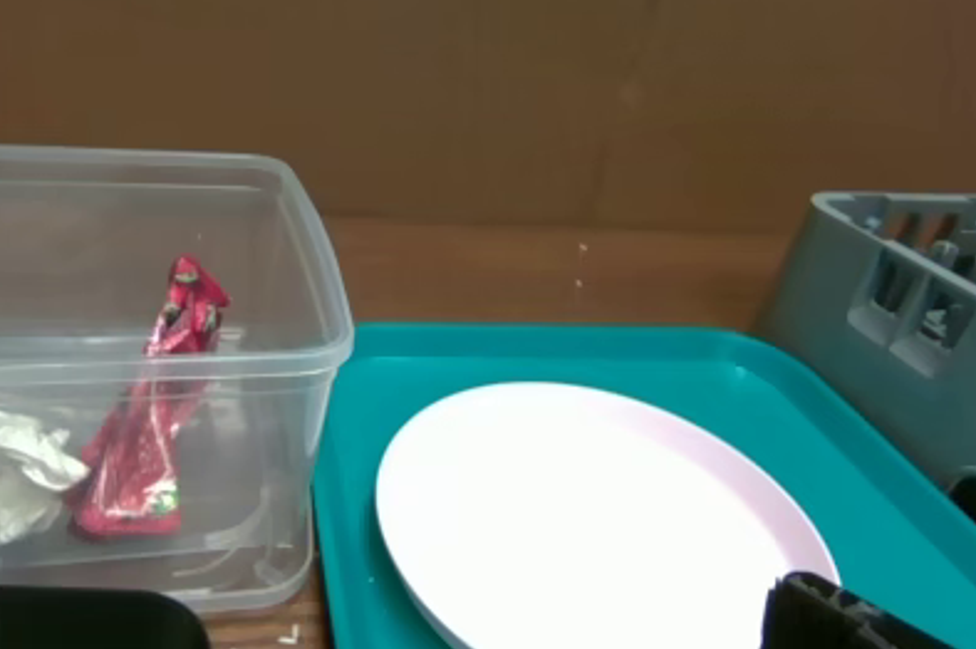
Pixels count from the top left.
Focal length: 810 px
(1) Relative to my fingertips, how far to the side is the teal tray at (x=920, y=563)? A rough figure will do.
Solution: 24 cm to the right.
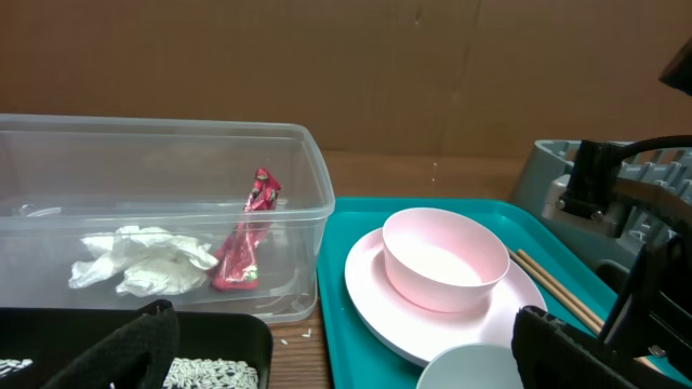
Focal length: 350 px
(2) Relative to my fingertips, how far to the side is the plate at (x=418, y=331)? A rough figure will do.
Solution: 6 cm to the right.
